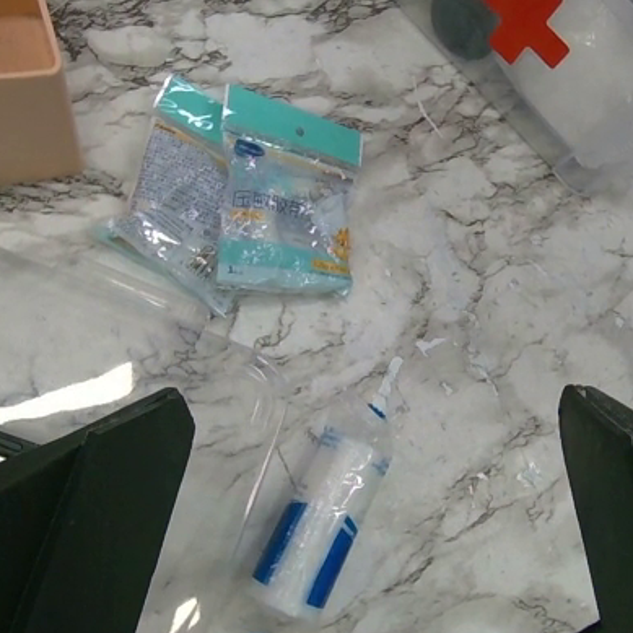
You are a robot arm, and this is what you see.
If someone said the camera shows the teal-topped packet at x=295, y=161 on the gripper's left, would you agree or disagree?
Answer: agree
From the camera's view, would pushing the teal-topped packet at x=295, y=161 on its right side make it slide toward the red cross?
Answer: no
